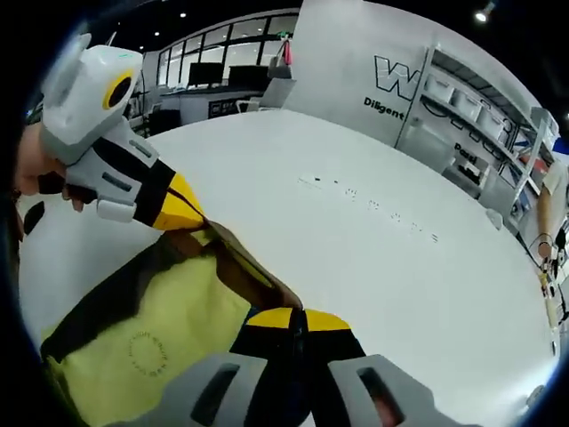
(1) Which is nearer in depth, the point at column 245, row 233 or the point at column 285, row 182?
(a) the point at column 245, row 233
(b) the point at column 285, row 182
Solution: (a) the point at column 245, row 233
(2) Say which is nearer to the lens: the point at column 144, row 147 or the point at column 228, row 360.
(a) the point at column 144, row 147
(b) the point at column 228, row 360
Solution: (b) the point at column 228, row 360
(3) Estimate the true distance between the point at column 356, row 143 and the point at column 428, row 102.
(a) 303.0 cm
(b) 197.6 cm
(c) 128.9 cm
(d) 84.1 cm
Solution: (b) 197.6 cm
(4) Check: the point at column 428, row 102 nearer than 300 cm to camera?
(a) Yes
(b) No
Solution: (a) Yes
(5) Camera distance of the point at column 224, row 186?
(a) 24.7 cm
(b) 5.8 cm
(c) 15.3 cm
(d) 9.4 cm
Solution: (a) 24.7 cm
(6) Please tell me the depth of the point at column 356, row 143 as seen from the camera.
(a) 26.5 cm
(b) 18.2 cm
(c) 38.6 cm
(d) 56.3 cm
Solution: (d) 56.3 cm
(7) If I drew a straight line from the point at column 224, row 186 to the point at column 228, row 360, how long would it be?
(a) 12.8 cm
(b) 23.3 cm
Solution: (b) 23.3 cm
